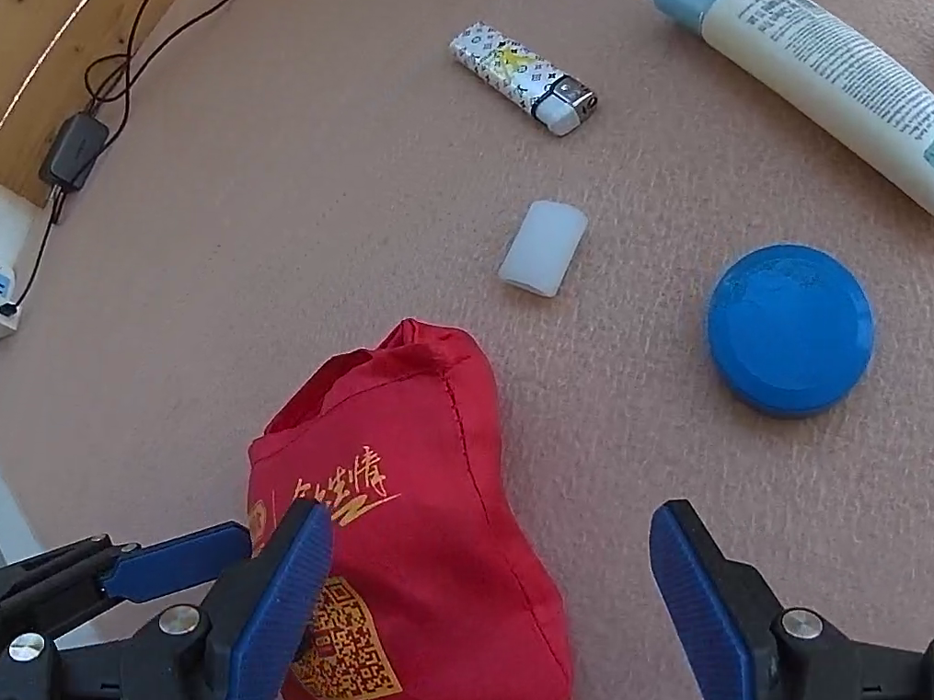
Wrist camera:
> Would an on-camera flash light the round blue lid more strongly than the patterned lighter?
(a) no
(b) yes
b
> Does the round blue lid sit sideways between the small translucent white cap at 543,248 and the image's right edge?
(a) yes
(b) no
a
> If a function returns true when its first argument is nearer the camera, does `check(the patterned lighter, the round blue lid)` return true?
(a) yes
(b) no
b
> If the small translucent white cap at 543,248 slid into the round blue lid, which way would the round blue lid get knocked from the camera's view, left or right?
(a) left
(b) right
b
> If a horizontal line swept up the image from its bottom edge, which would it touch first, the round blue lid or the patterned lighter?
(a) the patterned lighter
(b) the round blue lid
b
> Reading the photo row by row from the top, which of the patterned lighter or the small translucent white cap at 543,248 would you reach first?
(a) the patterned lighter
(b) the small translucent white cap
a
